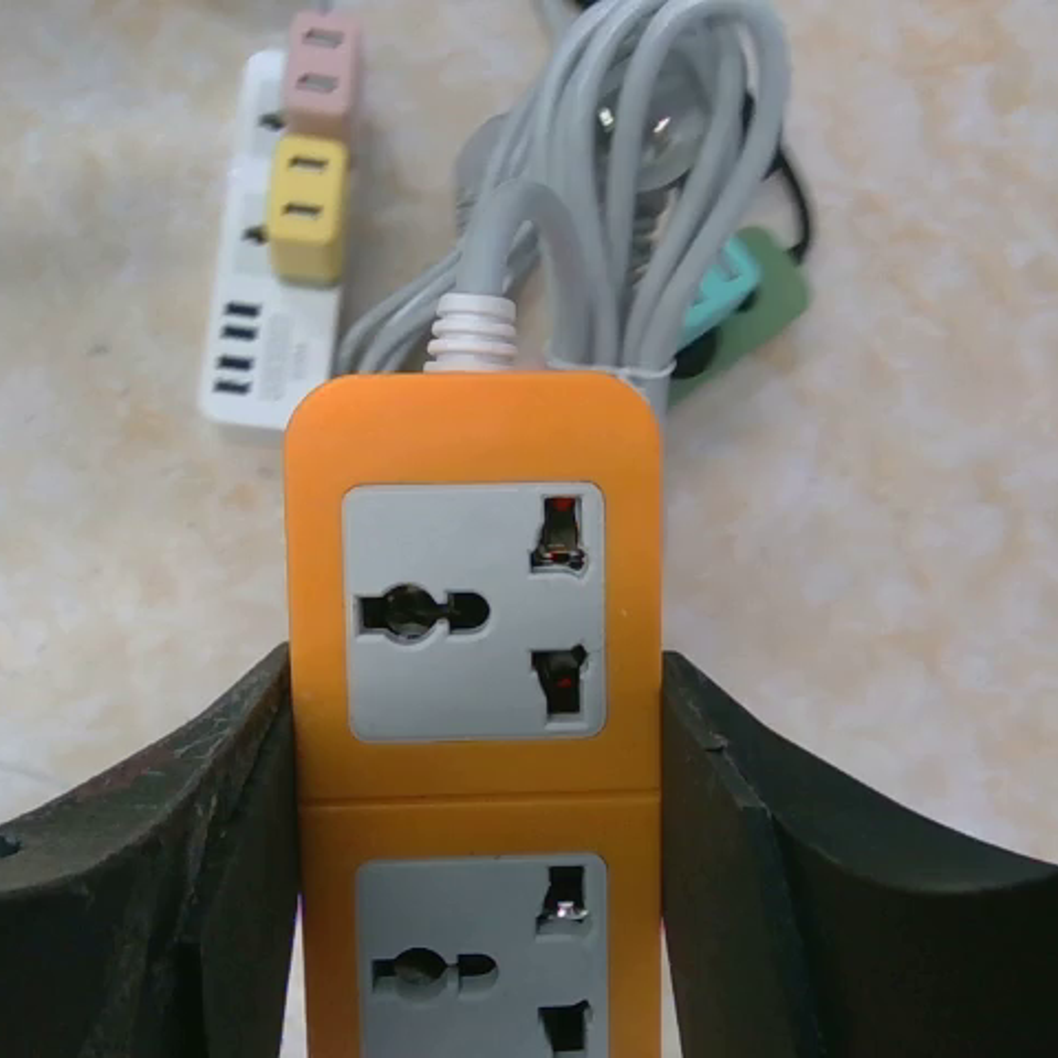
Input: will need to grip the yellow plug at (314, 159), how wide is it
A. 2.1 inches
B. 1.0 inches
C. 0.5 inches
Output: B
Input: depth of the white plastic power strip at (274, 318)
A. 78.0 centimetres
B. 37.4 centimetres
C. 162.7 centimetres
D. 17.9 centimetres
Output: B
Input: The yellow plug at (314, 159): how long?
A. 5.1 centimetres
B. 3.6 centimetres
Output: A
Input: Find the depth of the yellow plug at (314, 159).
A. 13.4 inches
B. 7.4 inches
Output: A
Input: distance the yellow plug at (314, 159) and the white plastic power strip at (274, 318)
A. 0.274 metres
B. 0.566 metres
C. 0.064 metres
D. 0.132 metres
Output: C
